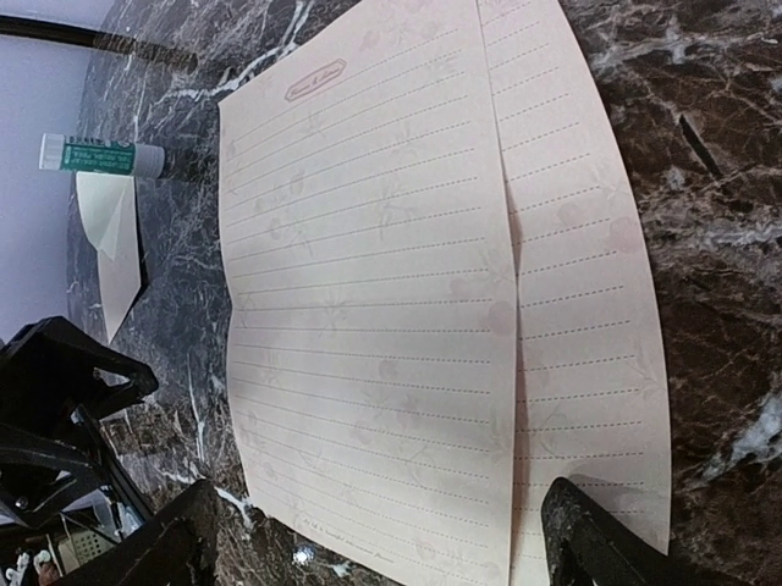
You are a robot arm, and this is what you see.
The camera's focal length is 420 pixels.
jaws-to-sheet located at <368, 256> translation ... 4 mm to the left, 40 mm up, 64 mm forward
the green-and-white glue stick located at <64, 153> left or right of hand ... Left
Hand cam up/down from the tool axis for the green-and-white glue stick located at <64, 153> ... Up
